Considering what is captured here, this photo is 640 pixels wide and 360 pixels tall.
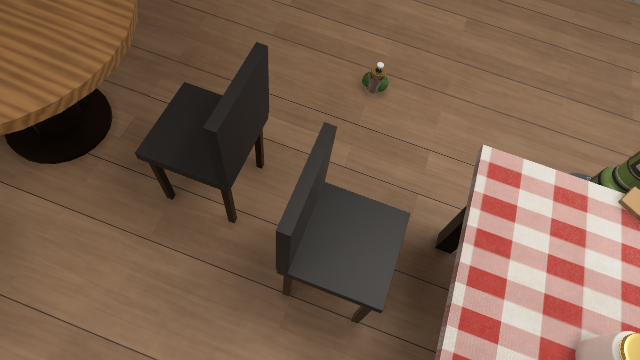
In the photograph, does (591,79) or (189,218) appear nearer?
(189,218)

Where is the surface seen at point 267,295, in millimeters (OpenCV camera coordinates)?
(-258, 568, 2054)

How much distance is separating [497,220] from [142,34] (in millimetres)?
2471

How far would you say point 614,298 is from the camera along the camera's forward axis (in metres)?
1.413

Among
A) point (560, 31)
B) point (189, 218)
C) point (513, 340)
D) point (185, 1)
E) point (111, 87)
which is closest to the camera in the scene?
point (513, 340)

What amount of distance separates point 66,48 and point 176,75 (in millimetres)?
984

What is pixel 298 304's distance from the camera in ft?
6.718

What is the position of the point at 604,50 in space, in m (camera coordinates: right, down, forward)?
(2.128, -0.969, 3.124)

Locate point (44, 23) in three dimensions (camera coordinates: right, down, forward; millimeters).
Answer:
(-1130, -642, 1713)

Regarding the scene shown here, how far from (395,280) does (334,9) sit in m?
2.001

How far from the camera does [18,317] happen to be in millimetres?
1902

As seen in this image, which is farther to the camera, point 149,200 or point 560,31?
point 560,31

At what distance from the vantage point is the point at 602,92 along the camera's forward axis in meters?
2.918

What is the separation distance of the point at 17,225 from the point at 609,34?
4.136 metres

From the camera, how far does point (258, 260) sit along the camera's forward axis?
2131 mm

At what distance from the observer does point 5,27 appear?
5.526ft

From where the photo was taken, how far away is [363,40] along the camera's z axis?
2934 mm

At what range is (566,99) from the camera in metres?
2.855

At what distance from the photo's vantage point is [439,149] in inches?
100.78

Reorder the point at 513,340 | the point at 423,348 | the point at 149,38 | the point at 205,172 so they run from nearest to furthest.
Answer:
the point at 513,340
the point at 205,172
the point at 423,348
the point at 149,38

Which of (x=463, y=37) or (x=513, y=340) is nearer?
(x=513, y=340)

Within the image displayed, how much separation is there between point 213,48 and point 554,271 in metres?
2.337

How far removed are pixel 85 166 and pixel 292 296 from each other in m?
1.335
